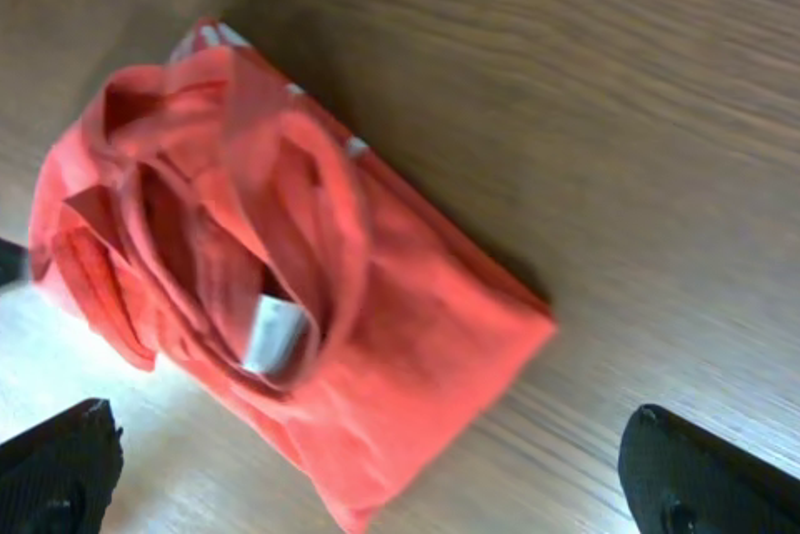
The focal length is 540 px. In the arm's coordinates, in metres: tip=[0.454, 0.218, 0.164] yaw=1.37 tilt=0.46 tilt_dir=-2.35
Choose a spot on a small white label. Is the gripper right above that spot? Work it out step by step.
Small white label: pixel (277, 331)
Where the gripper would land: (516, 246)
Error right in the image ≈ -0.091 m
Error up in the image ≈ -0.033 m
Image right, in the arm's axes = (cos(yaw), sin(yaw)) = (cos(1.37), sin(1.37)) = (0.199, 0.980)
Image up, in the arm's axes = (-sin(yaw), cos(yaw)) = (-0.980, 0.199)
Move = error right × image right + error up × image up = -0.091 × (0.199, 0.980) + (-0.033) × (-0.980, 0.199) = (0.014, -0.096) m
Goal = tip + move = (0.454, 0.218) + (0.014, -0.096) = (0.468, 0.122) m
Length of the move = √(0.014² + (-0.096)²) = 0.097 m
Lined up (within 0.02 m)? 0.097 ≥ 0.02, so no
